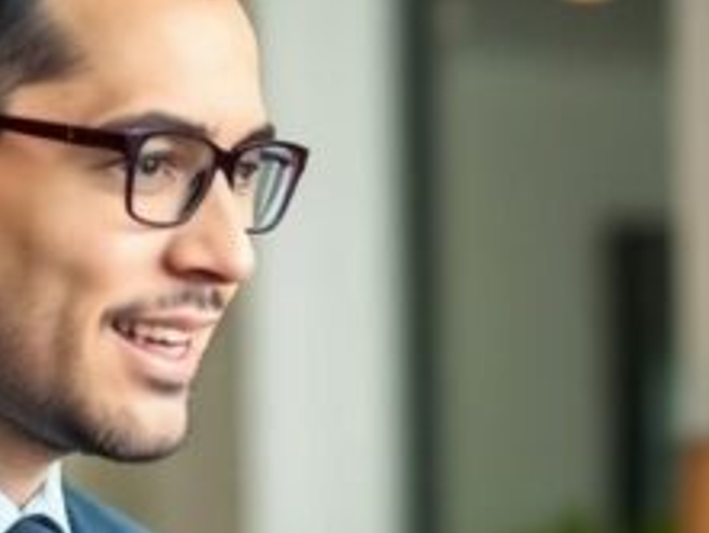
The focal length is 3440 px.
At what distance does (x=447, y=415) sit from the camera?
858 centimetres

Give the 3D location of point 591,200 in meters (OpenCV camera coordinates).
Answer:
(0.55, -0.15, 7.99)

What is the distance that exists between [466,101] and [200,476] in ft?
4.16

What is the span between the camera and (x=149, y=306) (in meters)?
2.04

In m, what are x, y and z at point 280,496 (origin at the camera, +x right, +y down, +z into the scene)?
(-0.19, 0.58, 8.67)

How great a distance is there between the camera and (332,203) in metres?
8.66

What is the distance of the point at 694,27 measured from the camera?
718 centimetres

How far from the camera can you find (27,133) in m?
2.07

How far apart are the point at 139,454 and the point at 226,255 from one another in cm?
13

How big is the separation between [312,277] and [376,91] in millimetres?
496

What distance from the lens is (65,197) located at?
6.74ft

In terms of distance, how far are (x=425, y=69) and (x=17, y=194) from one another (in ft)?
21.7

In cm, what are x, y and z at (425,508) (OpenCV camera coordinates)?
(18, 61, 865)

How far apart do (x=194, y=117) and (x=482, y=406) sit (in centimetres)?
638

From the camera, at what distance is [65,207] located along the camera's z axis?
6.73ft

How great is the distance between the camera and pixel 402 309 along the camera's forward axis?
8.73 metres

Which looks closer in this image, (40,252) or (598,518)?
(40,252)

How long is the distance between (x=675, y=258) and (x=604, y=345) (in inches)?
13.1

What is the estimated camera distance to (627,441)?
7.97m
